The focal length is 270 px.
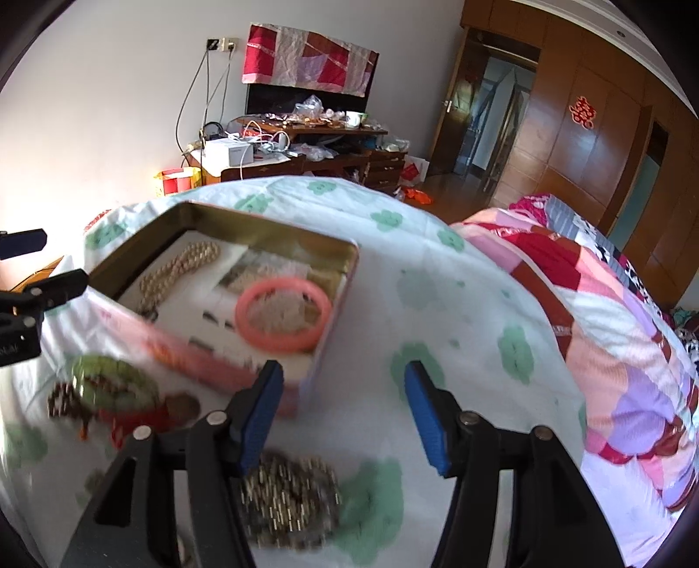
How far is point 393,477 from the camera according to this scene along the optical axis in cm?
13.6

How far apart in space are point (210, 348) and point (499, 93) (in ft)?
17.38

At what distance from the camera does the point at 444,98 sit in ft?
7.31

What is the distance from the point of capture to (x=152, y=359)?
0.16m

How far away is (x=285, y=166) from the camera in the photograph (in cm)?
114.0

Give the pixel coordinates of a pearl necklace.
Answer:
(179, 273)

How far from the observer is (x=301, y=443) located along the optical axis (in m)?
0.14

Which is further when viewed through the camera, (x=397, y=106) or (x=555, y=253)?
(x=397, y=106)

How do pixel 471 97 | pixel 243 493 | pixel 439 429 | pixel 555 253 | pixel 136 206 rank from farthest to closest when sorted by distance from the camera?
pixel 471 97
pixel 555 253
pixel 136 206
pixel 243 493
pixel 439 429

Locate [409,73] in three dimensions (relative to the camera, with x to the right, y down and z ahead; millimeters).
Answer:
(599, -1973, 1685)

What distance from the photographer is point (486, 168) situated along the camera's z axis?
376.2 cm

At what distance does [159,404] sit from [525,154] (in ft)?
10.36

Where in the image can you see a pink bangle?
(283,315)

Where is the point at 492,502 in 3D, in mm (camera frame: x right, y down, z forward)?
(35, 47, 40)

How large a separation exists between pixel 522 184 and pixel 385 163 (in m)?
1.68

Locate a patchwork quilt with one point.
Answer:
(612, 350)

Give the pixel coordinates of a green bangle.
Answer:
(114, 380)

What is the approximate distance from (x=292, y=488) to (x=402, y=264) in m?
0.25

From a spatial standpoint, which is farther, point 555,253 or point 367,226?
point 555,253

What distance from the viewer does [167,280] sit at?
0.21m

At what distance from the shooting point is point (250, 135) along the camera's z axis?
116.6 cm
